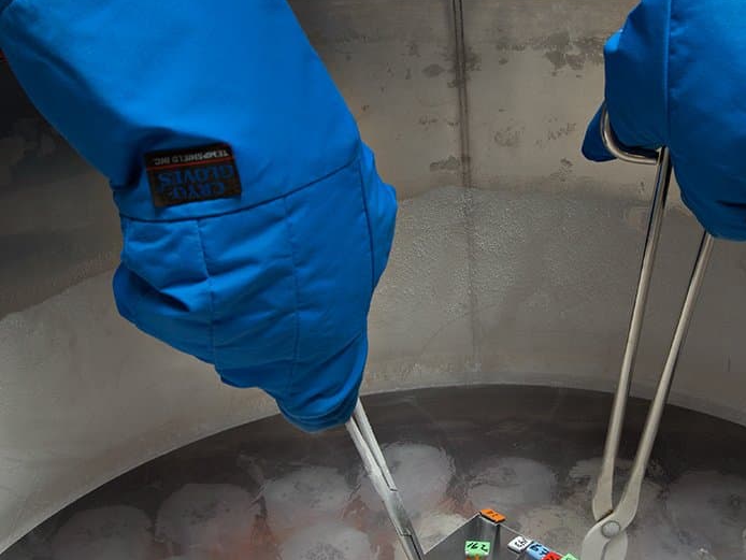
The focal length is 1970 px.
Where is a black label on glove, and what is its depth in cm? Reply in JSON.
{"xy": [192, 175], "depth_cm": 94.2}
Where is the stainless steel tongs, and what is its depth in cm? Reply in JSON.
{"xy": [626, 511], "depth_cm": 114.8}
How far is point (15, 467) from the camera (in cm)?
117.4
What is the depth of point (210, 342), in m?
0.976
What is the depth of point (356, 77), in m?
1.300
